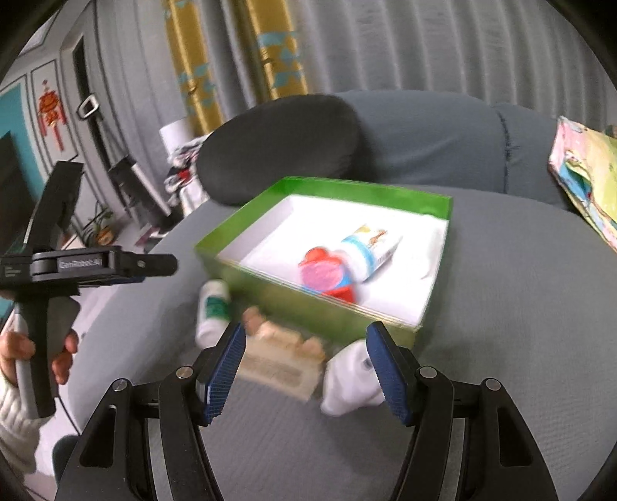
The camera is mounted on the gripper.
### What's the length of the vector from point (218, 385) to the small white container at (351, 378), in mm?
102 millimeters

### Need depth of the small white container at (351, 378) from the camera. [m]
0.145 meters

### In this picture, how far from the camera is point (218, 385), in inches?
2.8 inches

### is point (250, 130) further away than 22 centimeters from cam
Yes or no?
Yes

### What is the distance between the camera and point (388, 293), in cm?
24.9 centimeters

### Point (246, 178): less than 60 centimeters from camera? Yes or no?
Yes

